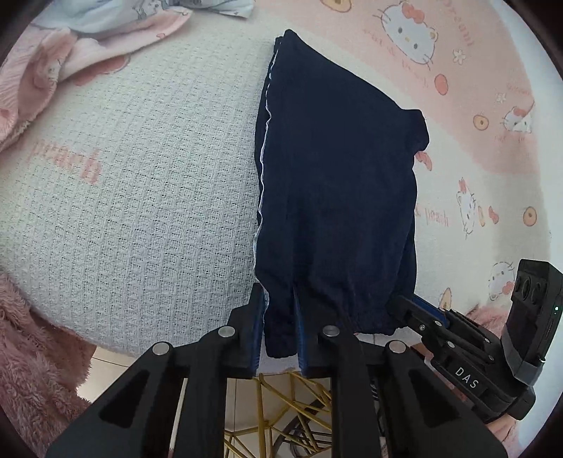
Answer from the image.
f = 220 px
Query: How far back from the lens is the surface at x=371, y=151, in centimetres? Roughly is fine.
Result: 16 centimetres.
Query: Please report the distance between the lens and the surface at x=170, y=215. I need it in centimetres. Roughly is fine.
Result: 12 centimetres.
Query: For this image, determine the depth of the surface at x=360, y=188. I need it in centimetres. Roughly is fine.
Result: 15 centimetres.
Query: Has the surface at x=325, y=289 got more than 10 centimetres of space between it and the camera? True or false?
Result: True.
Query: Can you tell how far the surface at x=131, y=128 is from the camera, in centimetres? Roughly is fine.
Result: 11 centimetres.
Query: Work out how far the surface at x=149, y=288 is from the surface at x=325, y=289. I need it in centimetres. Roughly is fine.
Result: 11 centimetres.
